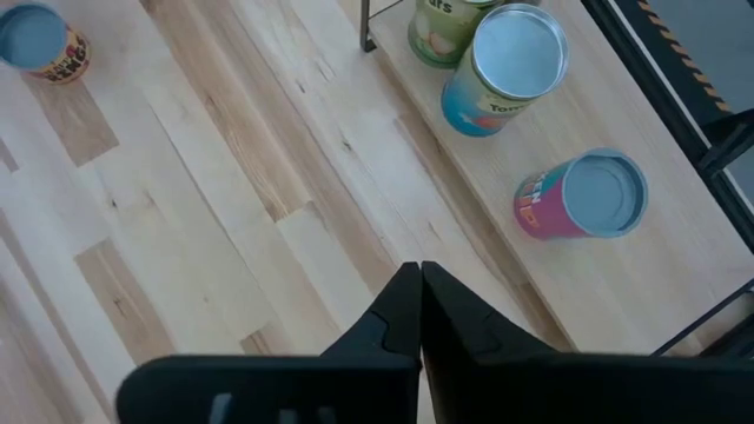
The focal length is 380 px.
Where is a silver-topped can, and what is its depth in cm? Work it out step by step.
Pixel: (514, 63)
Opposite edges: (467, 52), (544, 94)
Apparent span = √((544 - 467)² + (94 - 52)²) = 88 px
Physical span ≈ 6.1 cm
Distance = focal length · physical span / apparent span = 380 · 6.1 / 88 = 26.3 cm
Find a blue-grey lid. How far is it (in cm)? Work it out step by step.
Pixel: (603, 183)
Opposite edges: (605, 148), (605, 237)
Apparent span = 237 - 148 = 89 px
Physical span ≈ 6.4 cm
Distance = focal length · physical span / apparent span = 380 · 6.4 / 89 = 27.3 cm
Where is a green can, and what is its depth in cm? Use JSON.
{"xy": [445, 19], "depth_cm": 29.3}
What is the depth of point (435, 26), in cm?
30.6
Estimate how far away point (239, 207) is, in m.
0.38
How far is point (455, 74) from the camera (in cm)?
31.0
